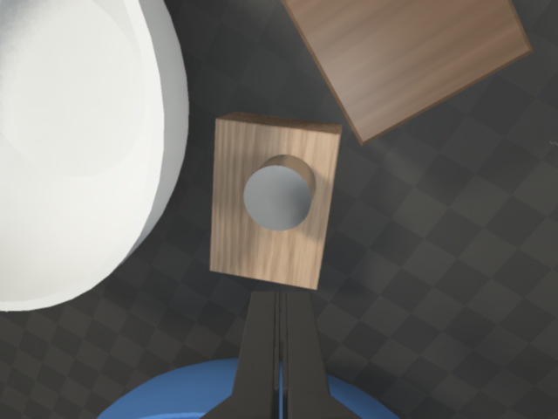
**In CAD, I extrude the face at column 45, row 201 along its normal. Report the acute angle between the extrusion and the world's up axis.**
40 deg.

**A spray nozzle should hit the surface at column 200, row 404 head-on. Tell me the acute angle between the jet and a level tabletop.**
2 deg.

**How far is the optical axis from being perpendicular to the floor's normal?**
68 deg.

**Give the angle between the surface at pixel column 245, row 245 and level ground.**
0 deg.

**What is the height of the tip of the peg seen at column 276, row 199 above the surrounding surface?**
20 mm.

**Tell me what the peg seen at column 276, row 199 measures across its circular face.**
25 mm.

